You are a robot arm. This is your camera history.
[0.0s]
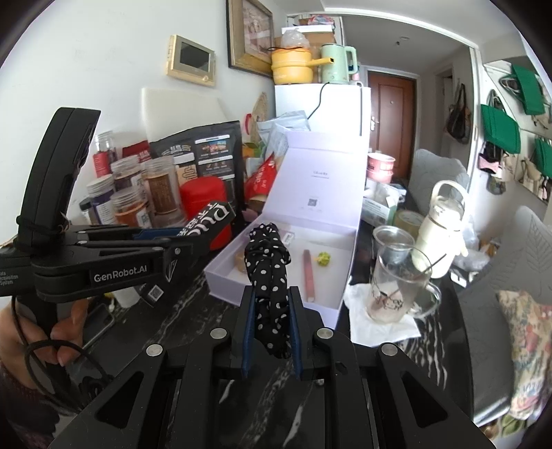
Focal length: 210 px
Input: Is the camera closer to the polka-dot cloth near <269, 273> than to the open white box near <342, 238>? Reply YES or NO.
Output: YES
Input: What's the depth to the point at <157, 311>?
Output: 32.3 cm
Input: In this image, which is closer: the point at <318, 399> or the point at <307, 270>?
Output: the point at <318, 399>
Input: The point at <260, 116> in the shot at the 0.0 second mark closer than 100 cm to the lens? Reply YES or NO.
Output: YES
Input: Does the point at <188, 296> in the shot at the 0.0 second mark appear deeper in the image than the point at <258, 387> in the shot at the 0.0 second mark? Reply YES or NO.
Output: YES
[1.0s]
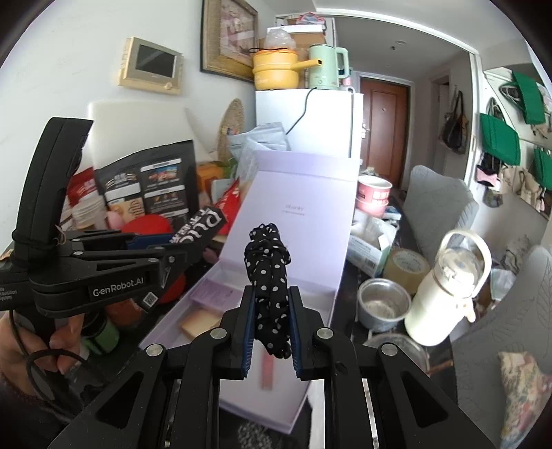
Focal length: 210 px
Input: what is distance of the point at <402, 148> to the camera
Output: 296.2 cm
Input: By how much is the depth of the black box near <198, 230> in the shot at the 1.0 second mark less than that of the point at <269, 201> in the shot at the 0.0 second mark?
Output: 31.2 cm
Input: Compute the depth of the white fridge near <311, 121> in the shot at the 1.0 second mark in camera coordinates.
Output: 84.7 cm
